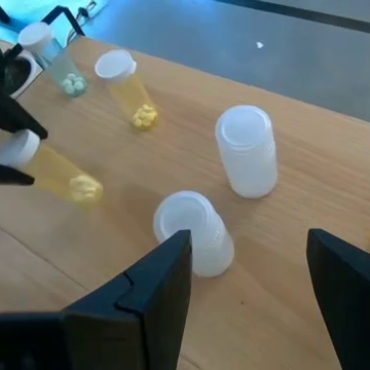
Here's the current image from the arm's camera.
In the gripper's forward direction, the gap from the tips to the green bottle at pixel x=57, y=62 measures 20.1 centimeters.
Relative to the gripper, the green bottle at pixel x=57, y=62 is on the left.
